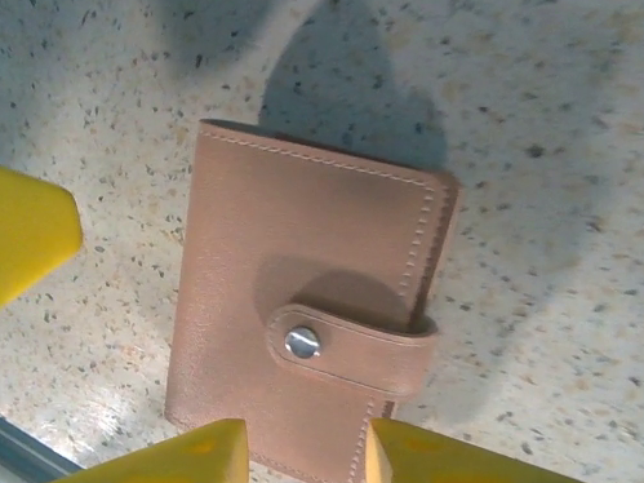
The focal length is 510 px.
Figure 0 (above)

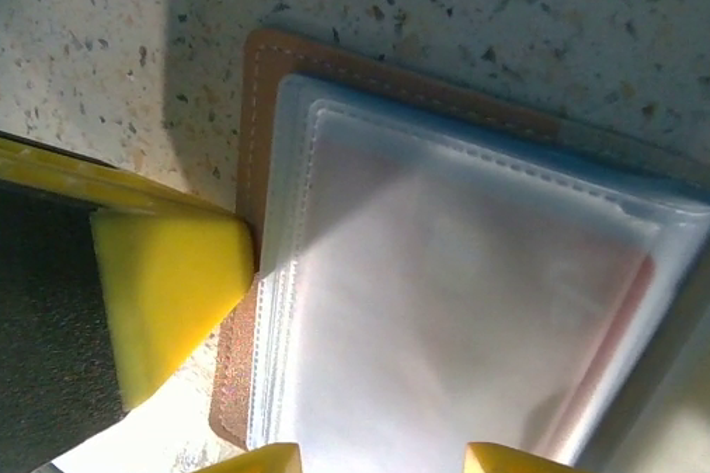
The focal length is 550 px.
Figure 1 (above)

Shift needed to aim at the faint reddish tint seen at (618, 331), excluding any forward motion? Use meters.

right: 0.032 m, up: 0.031 m

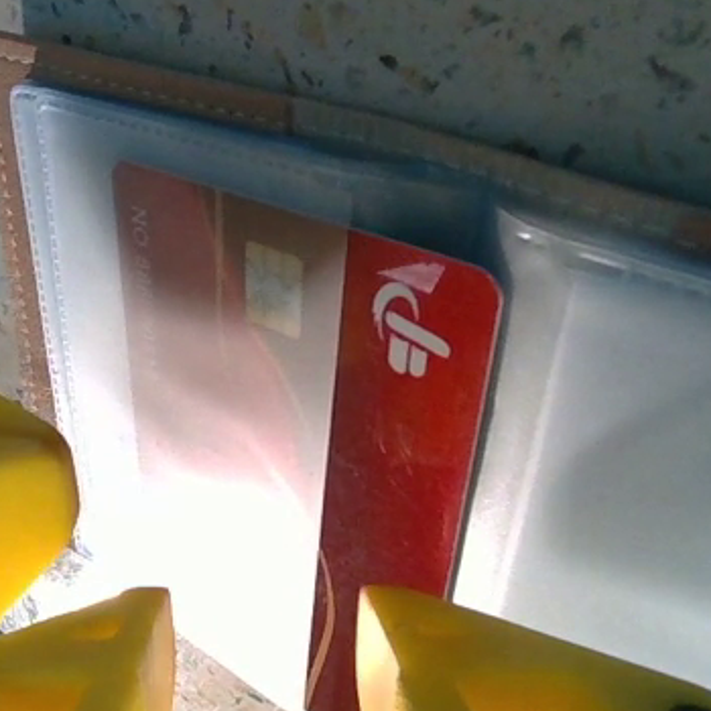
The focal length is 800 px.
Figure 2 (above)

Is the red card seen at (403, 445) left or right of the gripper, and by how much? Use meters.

right: 0.016 m

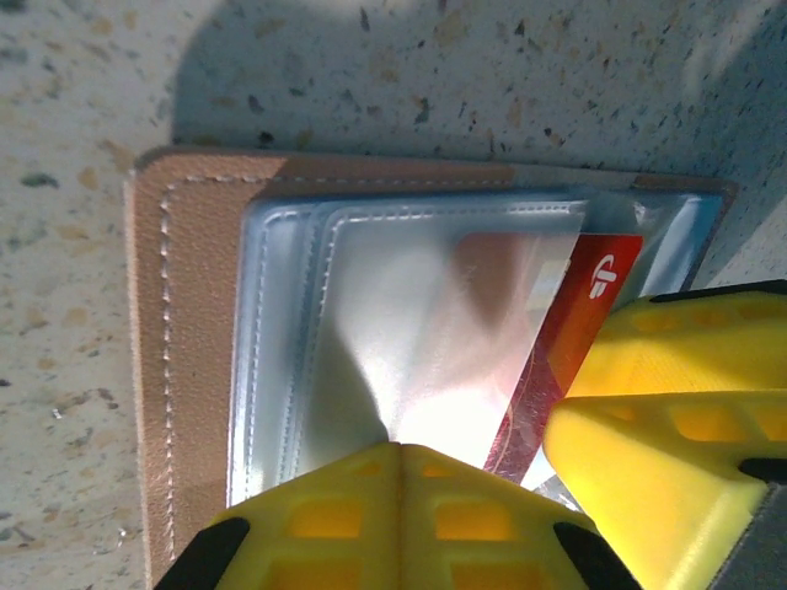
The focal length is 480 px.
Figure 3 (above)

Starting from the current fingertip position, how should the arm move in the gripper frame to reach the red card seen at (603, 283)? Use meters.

right: 0.043 m, up: 0.028 m, forward: 0.026 m

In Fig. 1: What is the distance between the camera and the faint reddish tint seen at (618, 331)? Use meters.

0.076 m

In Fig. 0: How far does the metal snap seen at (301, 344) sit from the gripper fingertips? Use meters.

0.050 m

